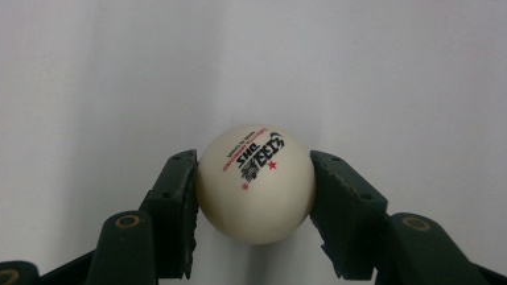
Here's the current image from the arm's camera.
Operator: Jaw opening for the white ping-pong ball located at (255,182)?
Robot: Close to 33 mm.
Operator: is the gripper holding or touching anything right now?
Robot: yes, it's got a whitish ball between its fingers.
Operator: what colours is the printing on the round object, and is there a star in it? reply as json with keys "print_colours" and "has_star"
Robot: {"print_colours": ["black", "red"], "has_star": true}
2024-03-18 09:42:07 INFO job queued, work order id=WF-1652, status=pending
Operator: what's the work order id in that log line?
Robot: the work order id is WF-1652.
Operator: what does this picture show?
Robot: a pale ball with printed markings sits between two black gripper fingers in front of a plain light grey surface.
